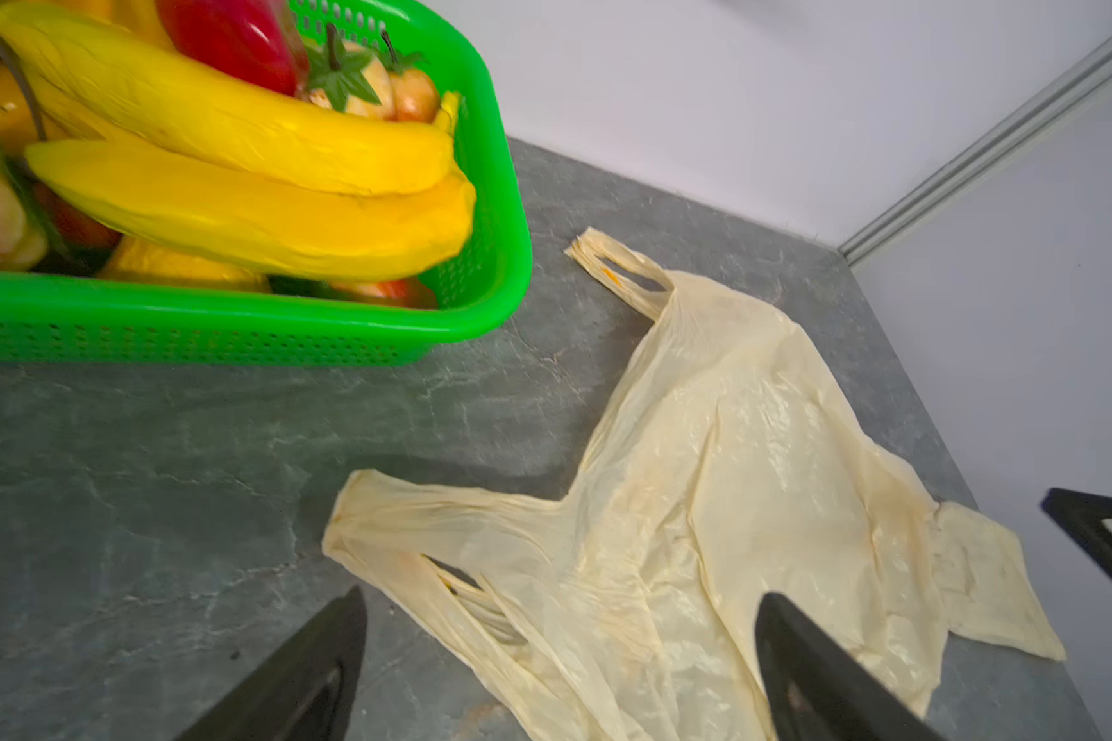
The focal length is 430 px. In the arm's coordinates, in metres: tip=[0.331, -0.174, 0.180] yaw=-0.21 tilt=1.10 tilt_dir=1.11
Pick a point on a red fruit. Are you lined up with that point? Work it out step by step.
Red fruit: at (239, 34)
Going straight down, the gripper lands at: (403, 659)
Offset right in the image ≈ -0.125 m
Offset up in the image ≈ 0.200 m
Image right, in the arm's axes = (cos(yaw), sin(yaw)) = (cos(-0.21), sin(-0.21)) = (0.978, -0.208)
Image up, in the arm's axes = (-sin(yaw), cos(yaw)) = (0.208, 0.978)
Move = offset right × image right + offset up × image up = -0.125 × (0.978, -0.208) + 0.200 × (0.208, 0.978) = (-0.081, 0.222) m
New position = tip + move = (0.331, -0.174) + (-0.081, 0.222) = (0.250, 0.048) m
Distance to move = √((-0.081)² + 0.222²) = 0.236 m
Lined up (within 0.02 m)? 0.236 ≥ 0.02, so no
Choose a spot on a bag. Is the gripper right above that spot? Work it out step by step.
Bag: at (735, 496)
Going straight down, the gripper lands at: (403, 659)
Offset right in the image ≈ 0.232 m
Offset up in the image ≈ 0.102 m
Image right, in the arm's axes = (cos(yaw), sin(yaw)) = (cos(-0.21), sin(-0.21)) = (0.978, -0.208)
Image up, in the arm's axes = (-sin(yaw), cos(yaw)) = (0.208, 0.978)
Move = offset right × image right + offset up × image up = 0.232 × (0.978, -0.208) + 0.102 × (0.208, 0.978) = (0.248, 0.051) m
New position = tip + move = (0.331, -0.174) + (0.248, 0.051) = (0.579, -0.123) m
Distance to move = √(0.248² + 0.051²) = 0.253 m
Lined up (within 0.02 m)? 0.253 ≥ 0.02, so no
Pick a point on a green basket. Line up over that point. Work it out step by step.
Green basket: at (231, 322)
Going straight down, the gripper lands at: (403, 659)
Offset right in the image ≈ -0.097 m
Offset up in the image ≈ 0.097 m
Image right, in the arm's axes = (cos(yaw), sin(yaw)) = (cos(-0.21), sin(-0.21)) = (0.978, -0.208)
Image up, in the arm's axes = (-sin(yaw), cos(yaw)) = (0.208, 0.978)
Move = offset right × image right + offset up × image up = -0.097 × (0.978, -0.208) + 0.097 × (0.208, 0.978) = (-0.075, 0.115) m
New position = tip + move = (0.331, -0.174) + (-0.075, 0.115) = (0.256, -0.059) m
Distance to move = √((-0.075)² + 0.115²) = 0.137 m
Lined up before moving (within 0.02 m)? 0.137 ≥ 0.02, so no
